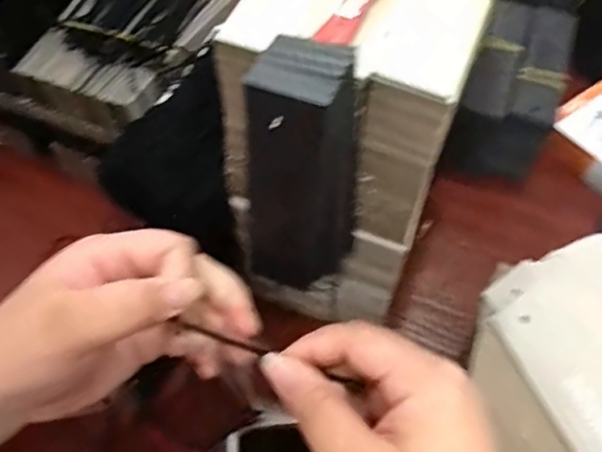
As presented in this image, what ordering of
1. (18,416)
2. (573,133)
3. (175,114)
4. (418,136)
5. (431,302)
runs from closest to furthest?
(418,136) → (18,416) → (175,114) → (431,302) → (573,133)

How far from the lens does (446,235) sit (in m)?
0.43

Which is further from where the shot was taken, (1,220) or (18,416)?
(1,220)

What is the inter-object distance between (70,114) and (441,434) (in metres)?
0.30

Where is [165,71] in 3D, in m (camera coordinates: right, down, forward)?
(-0.087, -0.099, 0.366)

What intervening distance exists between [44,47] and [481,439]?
1.144 feet

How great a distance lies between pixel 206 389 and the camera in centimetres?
36.6

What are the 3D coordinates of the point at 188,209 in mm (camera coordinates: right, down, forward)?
(-60, -10, 310)

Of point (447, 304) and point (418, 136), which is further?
point (447, 304)

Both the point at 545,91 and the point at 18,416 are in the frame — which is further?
the point at 545,91

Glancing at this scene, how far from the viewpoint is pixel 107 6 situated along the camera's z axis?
398 millimetres

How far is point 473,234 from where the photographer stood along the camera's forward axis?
0.43 m

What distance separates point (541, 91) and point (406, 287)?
16.7 centimetres

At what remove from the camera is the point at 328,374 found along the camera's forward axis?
0.27 m

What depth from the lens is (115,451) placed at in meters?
0.35

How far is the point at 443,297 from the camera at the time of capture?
403 millimetres

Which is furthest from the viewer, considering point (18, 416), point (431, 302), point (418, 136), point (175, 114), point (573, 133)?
point (573, 133)

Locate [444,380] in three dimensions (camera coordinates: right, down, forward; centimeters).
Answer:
(5.4, 5.7, 22.7)

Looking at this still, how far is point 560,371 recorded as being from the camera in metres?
0.29

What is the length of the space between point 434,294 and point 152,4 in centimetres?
28.7

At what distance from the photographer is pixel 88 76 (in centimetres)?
36.4

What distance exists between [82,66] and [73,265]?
174mm

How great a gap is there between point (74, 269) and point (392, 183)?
14.4 centimetres
